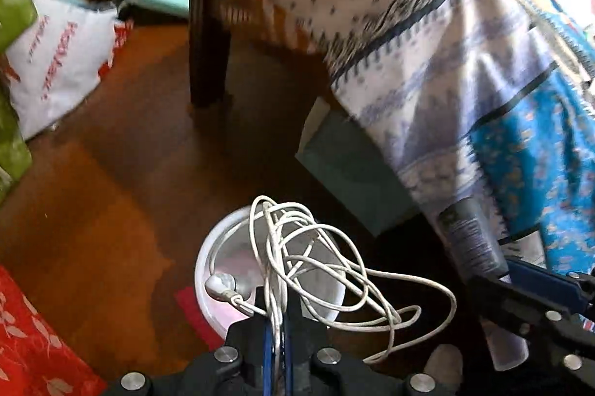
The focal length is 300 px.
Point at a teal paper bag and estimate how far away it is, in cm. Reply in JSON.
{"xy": [347, 161], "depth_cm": 51.1}
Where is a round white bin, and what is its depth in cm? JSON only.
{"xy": [201, 266], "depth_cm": 33.4}
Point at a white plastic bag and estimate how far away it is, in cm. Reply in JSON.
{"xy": [55, 64], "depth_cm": 40.4}
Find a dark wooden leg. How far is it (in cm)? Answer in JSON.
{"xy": [208, 44], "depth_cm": 40.3}
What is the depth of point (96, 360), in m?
0.428
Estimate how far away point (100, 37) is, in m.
0.461
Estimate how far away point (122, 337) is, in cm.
45.3
